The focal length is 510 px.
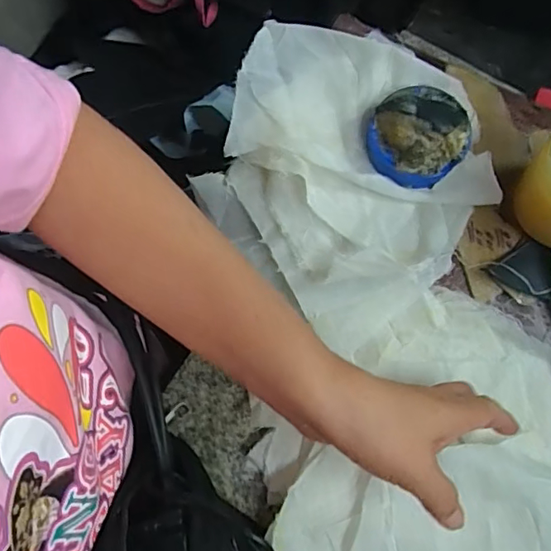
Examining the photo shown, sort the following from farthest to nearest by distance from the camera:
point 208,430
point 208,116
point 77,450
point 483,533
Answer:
point 208,116 → point 208,430 → point 483,533 → point 77,450

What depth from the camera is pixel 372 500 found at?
0.34 metres

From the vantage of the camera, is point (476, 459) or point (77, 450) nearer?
point (77, 450)

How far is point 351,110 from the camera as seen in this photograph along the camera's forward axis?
1.313ft

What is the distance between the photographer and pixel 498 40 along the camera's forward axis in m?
0.47

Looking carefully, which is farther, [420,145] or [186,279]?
[420,145]

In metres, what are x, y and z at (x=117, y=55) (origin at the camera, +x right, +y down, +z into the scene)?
(-0.219, -0.303, 0.706)

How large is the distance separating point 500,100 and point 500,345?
194mm

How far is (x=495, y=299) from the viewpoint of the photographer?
0.38m

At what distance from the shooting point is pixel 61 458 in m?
0.25

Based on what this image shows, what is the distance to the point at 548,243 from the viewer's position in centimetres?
36.6

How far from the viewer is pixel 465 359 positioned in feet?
1.24

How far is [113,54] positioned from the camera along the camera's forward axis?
0.70 meters

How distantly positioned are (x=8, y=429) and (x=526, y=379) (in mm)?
334

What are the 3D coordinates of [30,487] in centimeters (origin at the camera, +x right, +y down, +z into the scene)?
(-10.8, 9.3, 22.5)

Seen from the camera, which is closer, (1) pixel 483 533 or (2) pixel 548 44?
(1) pixel 483 533

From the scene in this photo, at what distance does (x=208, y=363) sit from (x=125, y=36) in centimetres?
52.7

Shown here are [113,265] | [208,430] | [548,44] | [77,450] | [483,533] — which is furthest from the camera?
[548,44]

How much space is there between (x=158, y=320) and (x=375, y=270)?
0.15m

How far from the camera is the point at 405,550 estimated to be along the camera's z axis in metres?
0.34

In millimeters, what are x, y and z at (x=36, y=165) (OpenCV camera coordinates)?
(-116, -54, 248)

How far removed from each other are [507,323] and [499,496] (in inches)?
4.67

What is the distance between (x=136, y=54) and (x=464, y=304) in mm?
569
